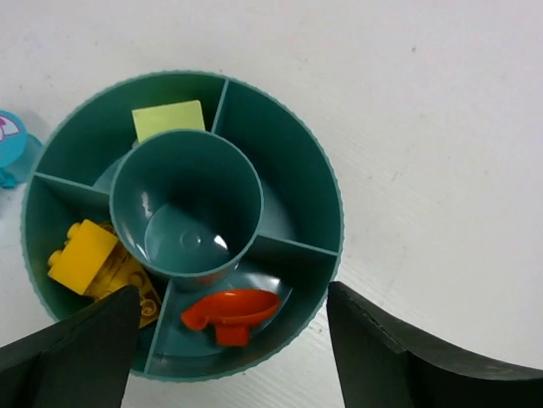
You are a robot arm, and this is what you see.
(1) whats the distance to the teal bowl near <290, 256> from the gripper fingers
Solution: 69mm
